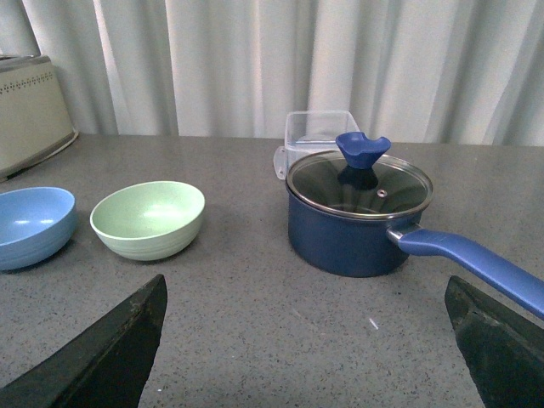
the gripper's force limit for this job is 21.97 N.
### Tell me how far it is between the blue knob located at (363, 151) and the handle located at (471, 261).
5.9 inches

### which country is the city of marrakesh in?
morocco

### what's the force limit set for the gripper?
the gripper's force limit is 21.97 N.

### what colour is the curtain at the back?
white or light grey

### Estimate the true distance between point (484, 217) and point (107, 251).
20.7 inches

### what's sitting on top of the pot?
a see-through lid is on top of the pot.

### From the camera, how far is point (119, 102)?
29.6 inches

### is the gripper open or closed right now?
it's open

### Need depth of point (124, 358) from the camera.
3.0 inches

